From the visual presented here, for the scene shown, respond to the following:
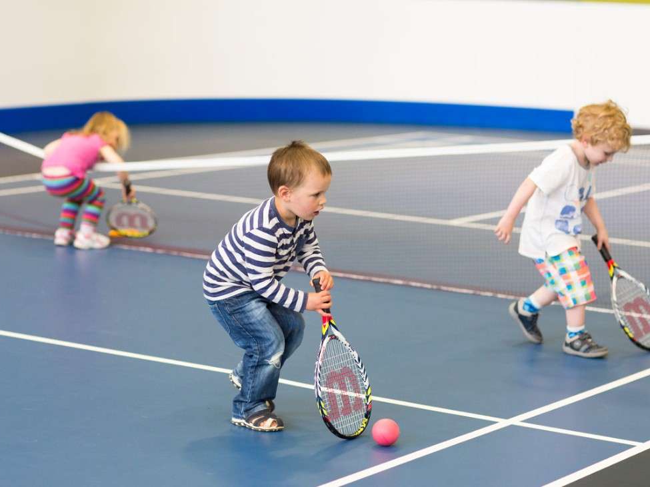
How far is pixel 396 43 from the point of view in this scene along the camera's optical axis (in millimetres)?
15936

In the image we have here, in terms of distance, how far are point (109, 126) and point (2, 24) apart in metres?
6.55

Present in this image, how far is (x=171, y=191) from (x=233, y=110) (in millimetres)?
5637

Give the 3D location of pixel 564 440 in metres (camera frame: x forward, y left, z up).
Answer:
(4.77, -0.89, -0.73)

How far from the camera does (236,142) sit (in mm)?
14045

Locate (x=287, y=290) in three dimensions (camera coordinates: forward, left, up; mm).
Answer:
(4650, 138, -170)

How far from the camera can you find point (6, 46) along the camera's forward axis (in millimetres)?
14452

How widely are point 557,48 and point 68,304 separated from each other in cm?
960

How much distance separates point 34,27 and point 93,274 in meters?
7.97

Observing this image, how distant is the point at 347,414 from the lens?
187 inches

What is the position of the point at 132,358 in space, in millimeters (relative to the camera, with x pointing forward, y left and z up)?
(5776, 874, -520)

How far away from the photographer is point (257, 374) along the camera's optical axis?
485 cm

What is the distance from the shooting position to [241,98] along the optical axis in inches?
636

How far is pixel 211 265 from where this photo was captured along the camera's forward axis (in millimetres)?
4820

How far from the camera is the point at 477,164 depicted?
12.8 metres

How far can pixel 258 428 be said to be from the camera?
4.85 meters

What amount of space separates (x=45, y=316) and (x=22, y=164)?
6095 mm

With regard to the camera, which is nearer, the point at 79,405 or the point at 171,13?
the point at 79,405

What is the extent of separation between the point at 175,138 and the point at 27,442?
991cm

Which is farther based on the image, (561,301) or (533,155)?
(533,155)

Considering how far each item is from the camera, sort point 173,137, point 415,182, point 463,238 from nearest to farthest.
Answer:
1. point 463,238
2. point 415,182
3. point 173,137

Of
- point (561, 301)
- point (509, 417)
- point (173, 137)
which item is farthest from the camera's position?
point (173, 137)
